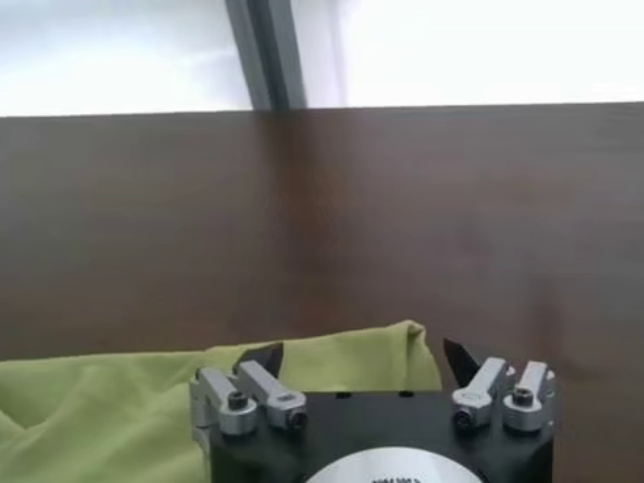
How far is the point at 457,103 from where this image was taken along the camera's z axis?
0.674m

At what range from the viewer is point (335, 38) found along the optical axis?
668 millimetres

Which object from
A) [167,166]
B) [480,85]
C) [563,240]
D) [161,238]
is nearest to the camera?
[563,240]

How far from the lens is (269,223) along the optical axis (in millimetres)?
365

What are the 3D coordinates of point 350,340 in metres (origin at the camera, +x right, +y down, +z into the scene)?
(0.018, 0.060, 0.261)

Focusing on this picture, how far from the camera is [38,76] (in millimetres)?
824

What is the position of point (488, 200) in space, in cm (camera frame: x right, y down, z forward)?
(13.7, -3.4, 34.7)

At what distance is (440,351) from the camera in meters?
0.251

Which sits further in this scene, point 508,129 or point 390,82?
point 390,82

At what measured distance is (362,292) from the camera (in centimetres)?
28.7

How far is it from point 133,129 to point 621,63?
2.230 ft

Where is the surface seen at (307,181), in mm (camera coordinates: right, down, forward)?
(-13, -56, 412)

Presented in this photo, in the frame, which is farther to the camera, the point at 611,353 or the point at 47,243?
the point at 47,243

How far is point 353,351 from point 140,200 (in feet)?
0.924

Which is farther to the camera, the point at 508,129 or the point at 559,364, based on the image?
the point at 508,129

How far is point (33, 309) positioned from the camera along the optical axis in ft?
1.065

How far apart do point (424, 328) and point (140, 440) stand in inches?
6.33

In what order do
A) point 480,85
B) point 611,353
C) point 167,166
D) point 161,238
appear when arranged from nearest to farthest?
point 611,353 < point 161,238 < point 167,166 < point 480,85

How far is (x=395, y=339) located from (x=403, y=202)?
0.142m

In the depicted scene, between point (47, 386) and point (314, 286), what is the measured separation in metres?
0.166

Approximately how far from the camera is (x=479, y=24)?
0.602 metres

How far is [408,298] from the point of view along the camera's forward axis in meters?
0.276

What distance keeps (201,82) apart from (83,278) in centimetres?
51.5
